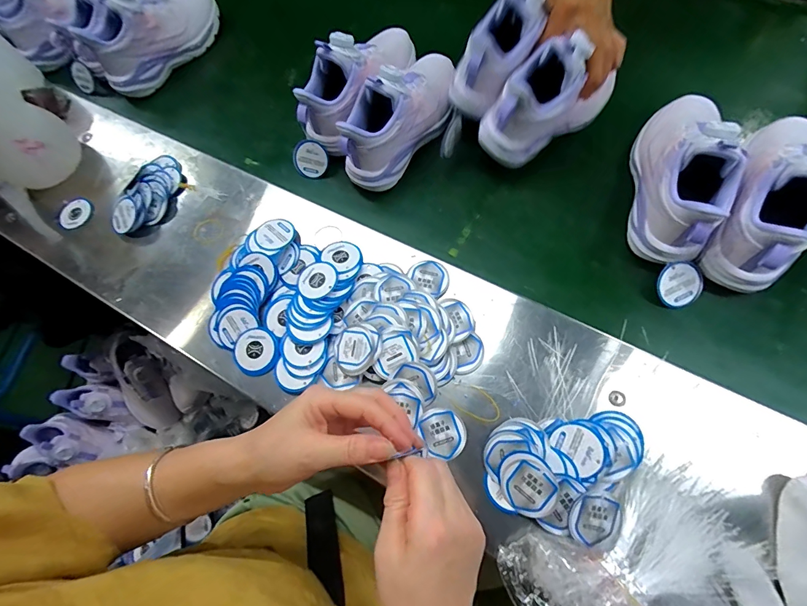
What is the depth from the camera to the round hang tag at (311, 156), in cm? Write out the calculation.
Edges: (311, 139), (311, 178)
True span parallel to the image plane ≈ 5.4 cm
Span in the image = 178 - 139 = 39 px
Focal length ≈ 390 px
Depth = focal length × true span / span in the image = 390 × 5.4 / 39 = 54.0 cm
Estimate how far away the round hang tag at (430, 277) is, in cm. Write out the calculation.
Edges: (410, 267), (448, 287)
True span parallel to the image plane ≈ 4.8 cm
Span in the image = √((448 - 410)² + (287 - 267)²) = 43 px
Depth = focal length × true span / span in the image = 390 × 4.8 / 43 = 43.5 cm
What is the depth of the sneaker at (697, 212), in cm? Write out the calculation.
Edges: (685, 95), (685, 261)
True span parallel to the image plane ≈ 17.7 cm
Span in the image = 261 - 95 = 166 px
Depth = focal length × true span / span in the image = 390 × 17.7 / 166 = 41.6 cm
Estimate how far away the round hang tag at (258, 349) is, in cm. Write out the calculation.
Edges: (256, 327), (255, 376)
True span parallel to the image plane ≈ 5.4 cm
Span in the image = √((256 - 255)² + (376 - 327)²) = 49 px
Depth = focal length × true span / span in the image = 390 × 5.4 / 49 = 43.0 cm
